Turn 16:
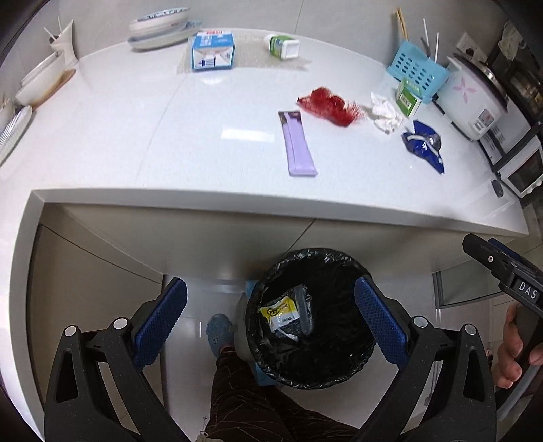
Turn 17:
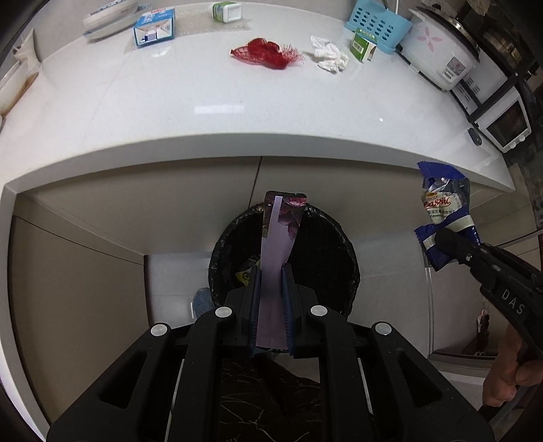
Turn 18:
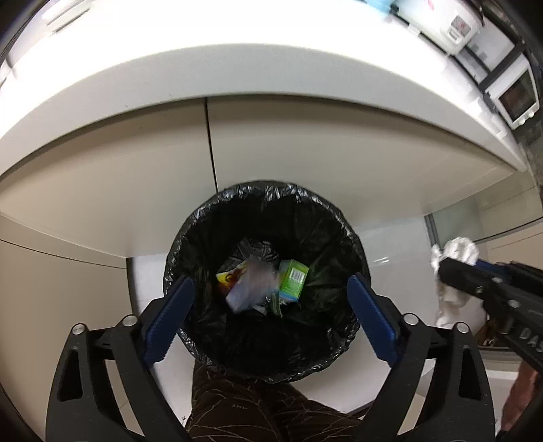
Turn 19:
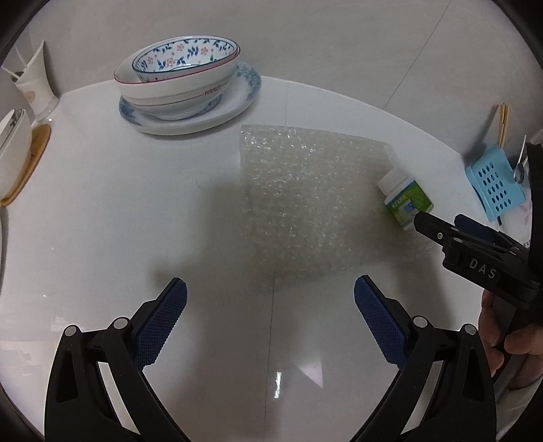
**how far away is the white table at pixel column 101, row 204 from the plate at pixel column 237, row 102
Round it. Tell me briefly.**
Roughly 20 cm in a straight line.

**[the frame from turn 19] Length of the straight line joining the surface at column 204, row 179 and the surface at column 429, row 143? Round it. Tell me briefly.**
That's roughly 45 cm.

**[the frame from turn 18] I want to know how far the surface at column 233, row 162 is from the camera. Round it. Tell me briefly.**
Looks like 23 cm.

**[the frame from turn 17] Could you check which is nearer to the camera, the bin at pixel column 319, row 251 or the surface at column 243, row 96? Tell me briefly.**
the surface at column 243, row 96

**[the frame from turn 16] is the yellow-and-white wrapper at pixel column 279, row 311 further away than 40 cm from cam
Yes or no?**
yes

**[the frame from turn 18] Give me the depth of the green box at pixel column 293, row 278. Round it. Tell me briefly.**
Looks like 42 cm.

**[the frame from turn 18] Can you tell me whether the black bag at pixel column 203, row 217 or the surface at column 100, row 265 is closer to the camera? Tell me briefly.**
The black bag at pixel column 203, row 217.

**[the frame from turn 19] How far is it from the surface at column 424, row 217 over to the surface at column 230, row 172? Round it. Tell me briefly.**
19 cm

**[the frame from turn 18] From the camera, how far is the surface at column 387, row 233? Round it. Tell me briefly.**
Somewhere near 105 cm.

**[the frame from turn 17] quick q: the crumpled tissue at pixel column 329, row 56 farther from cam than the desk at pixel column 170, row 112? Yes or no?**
yes

